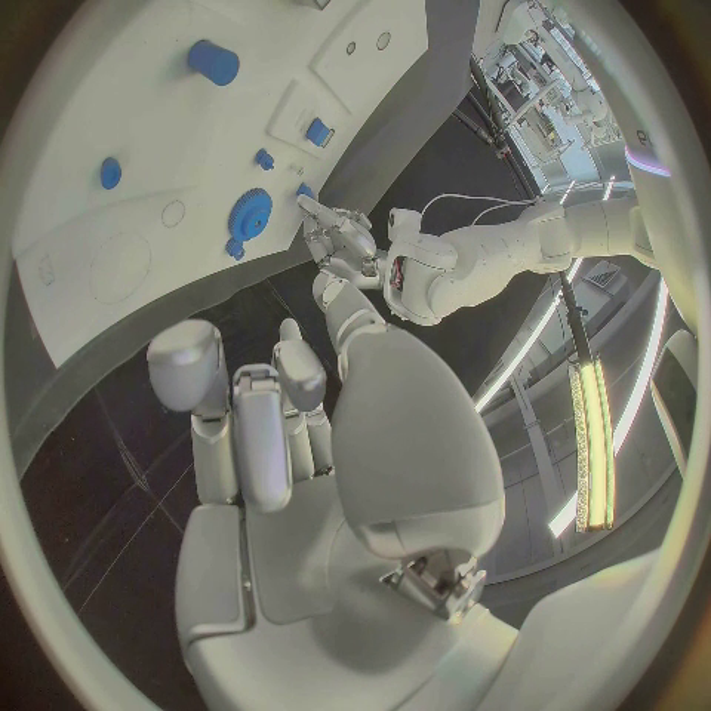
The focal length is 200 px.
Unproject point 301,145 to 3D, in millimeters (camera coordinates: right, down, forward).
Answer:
(-57, -204, 187)

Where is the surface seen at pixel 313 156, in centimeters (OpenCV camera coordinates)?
(-5.0, -22.6, 22.7)

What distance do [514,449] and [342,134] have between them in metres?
3.20

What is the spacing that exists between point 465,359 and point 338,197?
1.07 m

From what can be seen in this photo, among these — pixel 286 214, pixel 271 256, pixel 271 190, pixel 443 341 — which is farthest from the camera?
pixel 443 341

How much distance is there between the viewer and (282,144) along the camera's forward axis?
0.559 ft

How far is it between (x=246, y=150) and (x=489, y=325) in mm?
1328

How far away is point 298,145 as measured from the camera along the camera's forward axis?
0.18 meters

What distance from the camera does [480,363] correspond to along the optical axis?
3.679 feet

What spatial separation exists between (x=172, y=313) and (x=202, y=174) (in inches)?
6.41

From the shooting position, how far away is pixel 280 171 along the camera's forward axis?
20.4 cm

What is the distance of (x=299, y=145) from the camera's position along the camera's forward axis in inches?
7.31

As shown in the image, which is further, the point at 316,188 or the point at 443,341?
the point at 443,341

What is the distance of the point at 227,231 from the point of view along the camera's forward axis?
8.14 inches

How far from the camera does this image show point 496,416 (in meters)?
2.52

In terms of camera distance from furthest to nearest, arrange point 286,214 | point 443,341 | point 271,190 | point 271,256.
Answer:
point 443,341
point 271,256
point 286,214
point 271,190

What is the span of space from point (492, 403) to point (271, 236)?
129.10 inches

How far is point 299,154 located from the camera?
206mm

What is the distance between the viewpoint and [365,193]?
49.7 cm

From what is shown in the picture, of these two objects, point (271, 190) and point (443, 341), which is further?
point (443, 341)

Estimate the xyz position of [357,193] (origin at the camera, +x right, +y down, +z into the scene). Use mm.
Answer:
(24, -340, 458)

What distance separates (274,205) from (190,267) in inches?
5.41

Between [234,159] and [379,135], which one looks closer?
[234,159]
